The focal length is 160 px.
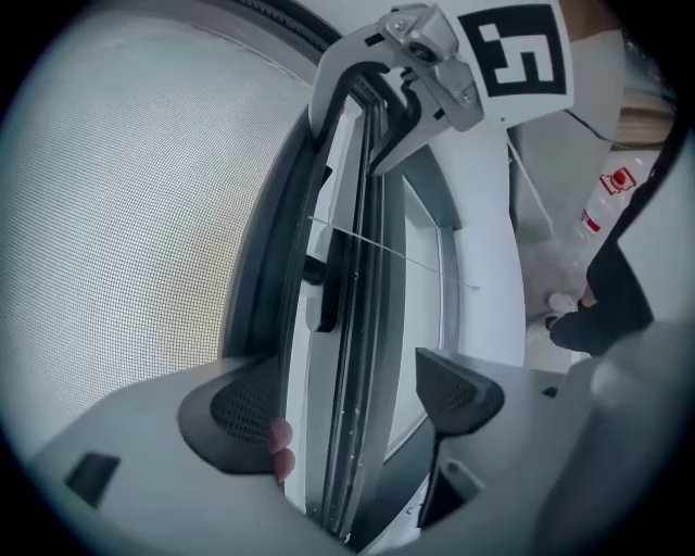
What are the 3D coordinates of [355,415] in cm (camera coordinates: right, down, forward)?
(0.9, 14.1, 13.5)

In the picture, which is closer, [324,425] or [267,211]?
[267,211]

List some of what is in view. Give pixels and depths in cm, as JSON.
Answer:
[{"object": "bar", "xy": [352, 327], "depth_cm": 15.5}]

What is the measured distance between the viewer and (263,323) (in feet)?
0.262

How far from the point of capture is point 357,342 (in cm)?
15.3

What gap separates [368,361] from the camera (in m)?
0.146

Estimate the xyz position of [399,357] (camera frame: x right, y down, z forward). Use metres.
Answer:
(0.070, 0.110, 0.201)

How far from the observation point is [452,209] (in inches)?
25.22

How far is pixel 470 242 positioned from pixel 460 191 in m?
0.291

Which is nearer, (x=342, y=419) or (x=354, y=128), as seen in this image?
(x=342, y=419)

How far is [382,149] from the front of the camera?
127mm

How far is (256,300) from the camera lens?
0.259 feet

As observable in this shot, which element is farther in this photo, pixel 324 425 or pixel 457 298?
pixel 457 298

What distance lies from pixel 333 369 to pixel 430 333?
61.8 cm

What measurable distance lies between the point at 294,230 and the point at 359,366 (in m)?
0.136

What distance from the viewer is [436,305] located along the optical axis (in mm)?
707

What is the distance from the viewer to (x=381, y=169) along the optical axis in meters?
0.144

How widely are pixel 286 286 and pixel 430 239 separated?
81.8 cm
